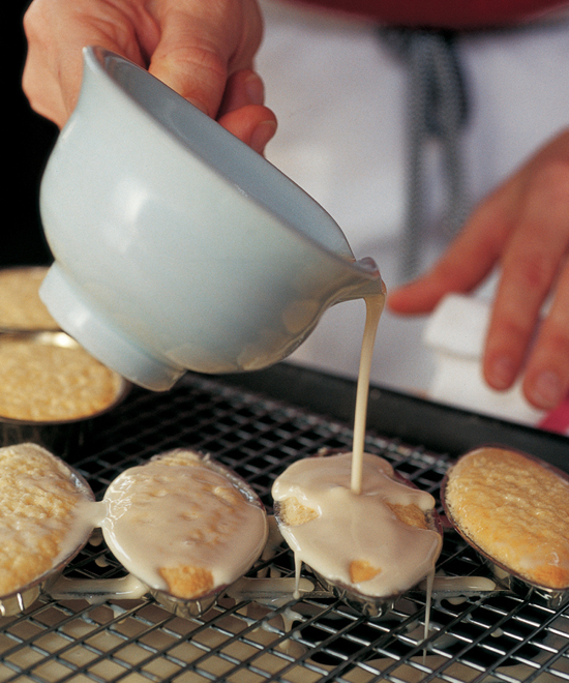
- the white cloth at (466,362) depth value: 648 mm
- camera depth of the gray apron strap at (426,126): 788 mm
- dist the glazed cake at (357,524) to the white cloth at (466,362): 218 mm
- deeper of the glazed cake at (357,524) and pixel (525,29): pixel (525,29)
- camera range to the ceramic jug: 382 mm
